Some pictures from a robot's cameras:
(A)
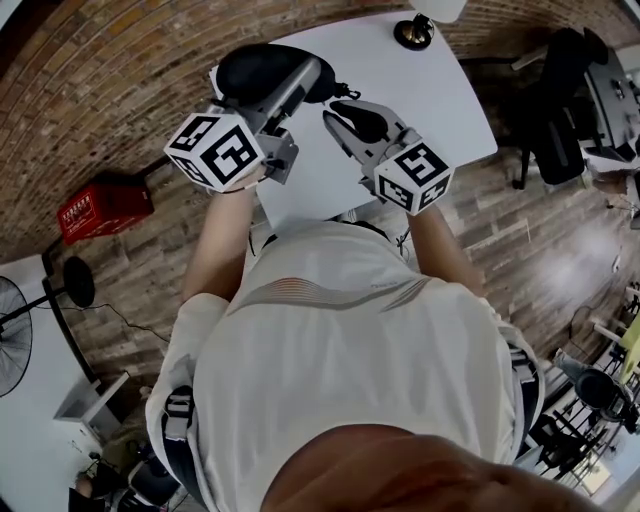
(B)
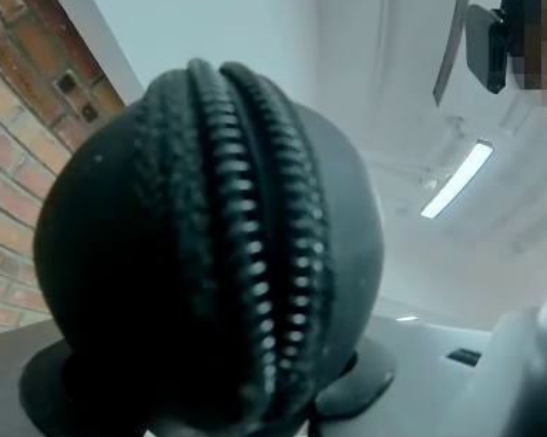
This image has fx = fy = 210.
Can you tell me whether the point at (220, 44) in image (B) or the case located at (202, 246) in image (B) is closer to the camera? case located at (202, 246) in image (B)
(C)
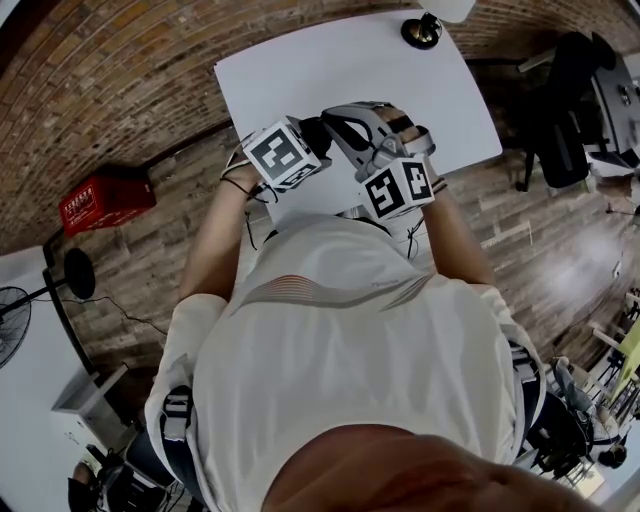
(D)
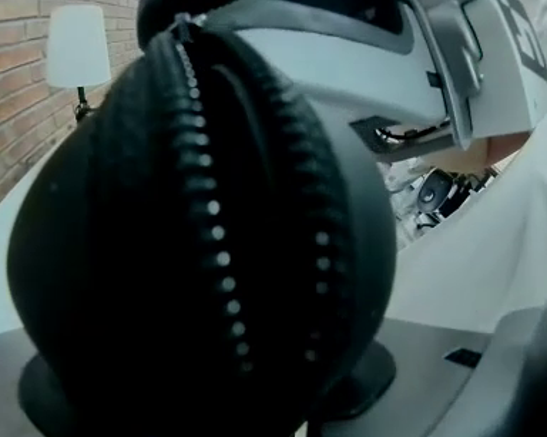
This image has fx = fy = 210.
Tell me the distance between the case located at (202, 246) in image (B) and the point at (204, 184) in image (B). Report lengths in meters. 0.020
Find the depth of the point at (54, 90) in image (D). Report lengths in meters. 0.350
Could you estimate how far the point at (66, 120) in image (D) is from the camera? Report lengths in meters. 0.451
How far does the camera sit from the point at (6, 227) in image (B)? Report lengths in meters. 0.192
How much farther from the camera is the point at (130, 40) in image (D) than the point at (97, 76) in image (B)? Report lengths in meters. 0.469
